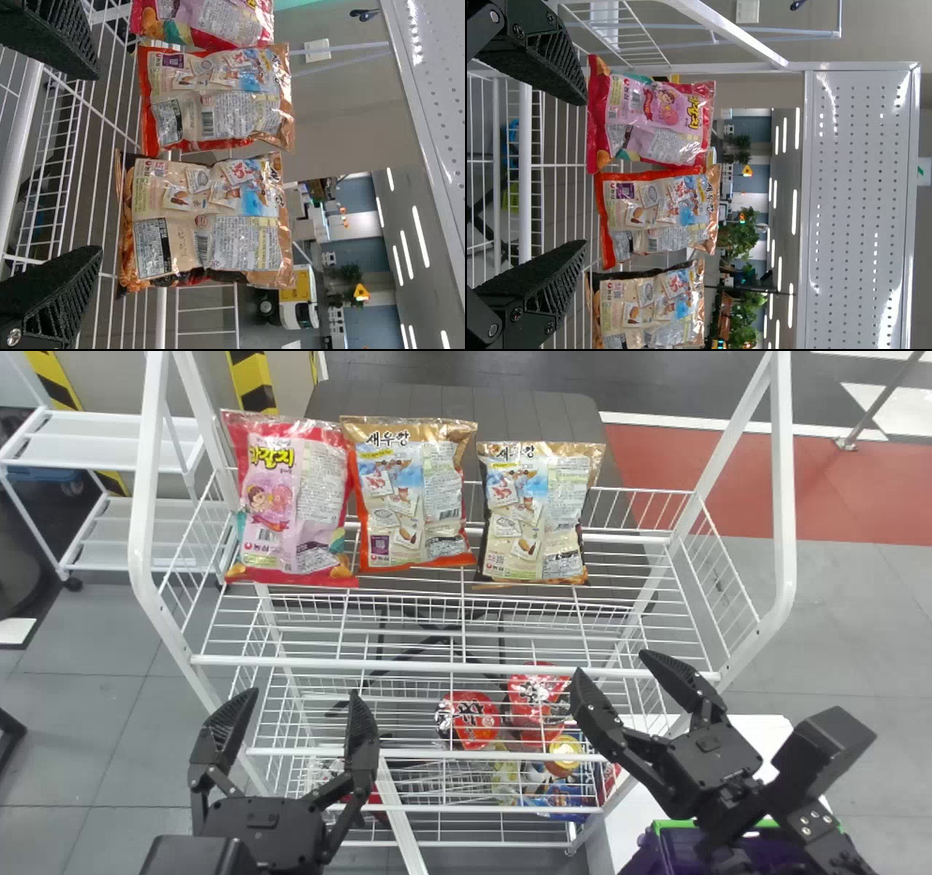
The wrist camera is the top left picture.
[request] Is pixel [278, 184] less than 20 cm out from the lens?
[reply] No
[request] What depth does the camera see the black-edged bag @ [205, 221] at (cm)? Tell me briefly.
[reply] Depth: 40.7 cm.
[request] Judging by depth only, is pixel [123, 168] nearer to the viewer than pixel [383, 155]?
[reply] Yes
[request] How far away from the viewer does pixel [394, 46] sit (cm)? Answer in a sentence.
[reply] The camera is 50.3 cm from pixel [394, 46].
